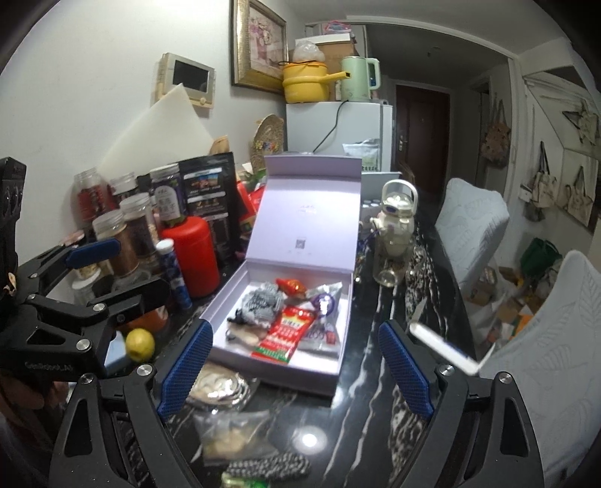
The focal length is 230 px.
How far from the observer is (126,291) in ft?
0.326

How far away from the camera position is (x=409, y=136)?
3.032 meters

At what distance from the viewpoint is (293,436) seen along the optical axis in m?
0.224

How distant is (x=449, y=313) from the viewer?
0.389 meters

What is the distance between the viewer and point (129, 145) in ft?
1.293

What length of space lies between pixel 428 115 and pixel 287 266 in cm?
381.5

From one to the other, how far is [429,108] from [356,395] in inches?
158.02

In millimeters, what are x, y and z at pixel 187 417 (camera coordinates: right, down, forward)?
(-149, 223, 235)

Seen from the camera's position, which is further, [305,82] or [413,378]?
[305,82]

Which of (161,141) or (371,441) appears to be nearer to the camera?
(371,441)

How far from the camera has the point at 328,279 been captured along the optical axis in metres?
0.447

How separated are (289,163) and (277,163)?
2.9 centimetres

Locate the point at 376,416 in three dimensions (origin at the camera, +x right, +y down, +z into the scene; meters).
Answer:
(0.107, 0.213, 0.239)

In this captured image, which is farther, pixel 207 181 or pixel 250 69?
pixel 250 69

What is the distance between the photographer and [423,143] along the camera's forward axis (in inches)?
117.70

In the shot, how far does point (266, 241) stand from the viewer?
1.589 feet

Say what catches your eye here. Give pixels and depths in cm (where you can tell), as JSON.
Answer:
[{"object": "red canister", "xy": [195, 255], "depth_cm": 41.6}, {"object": "black-and-white knit cloth", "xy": [262, 300], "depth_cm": 37.5}, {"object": "purple-and-silver packet", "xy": [324, 304], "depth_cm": 36.4}, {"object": "lilac box", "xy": [271, 375], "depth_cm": 28.3}, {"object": "glass teapot", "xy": [396, 222]}, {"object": "red packet", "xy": [289, 333], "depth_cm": 36.2}]

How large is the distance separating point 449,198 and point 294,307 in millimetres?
729
